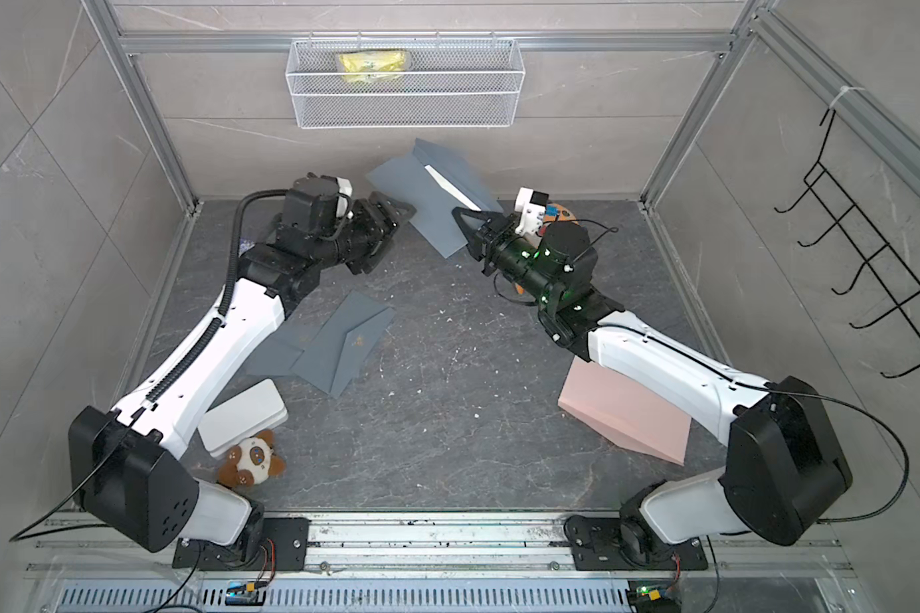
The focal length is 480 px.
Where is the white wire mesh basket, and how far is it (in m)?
(452, 89), 0.899 m
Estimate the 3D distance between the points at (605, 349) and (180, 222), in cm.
107.2
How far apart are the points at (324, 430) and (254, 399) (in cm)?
13.6
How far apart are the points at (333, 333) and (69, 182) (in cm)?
54.2
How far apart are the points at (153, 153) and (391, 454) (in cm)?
83.8
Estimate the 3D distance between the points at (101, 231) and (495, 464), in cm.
84.4
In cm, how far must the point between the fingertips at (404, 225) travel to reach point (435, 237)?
5.3
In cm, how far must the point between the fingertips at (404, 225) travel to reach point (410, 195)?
6.1
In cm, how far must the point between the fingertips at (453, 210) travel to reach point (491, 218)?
6.8
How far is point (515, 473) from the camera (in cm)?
82.3
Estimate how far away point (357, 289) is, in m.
1.054
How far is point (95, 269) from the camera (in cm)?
89.3
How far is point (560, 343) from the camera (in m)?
0.624
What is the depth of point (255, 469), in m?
0.799
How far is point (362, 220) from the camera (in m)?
0.671
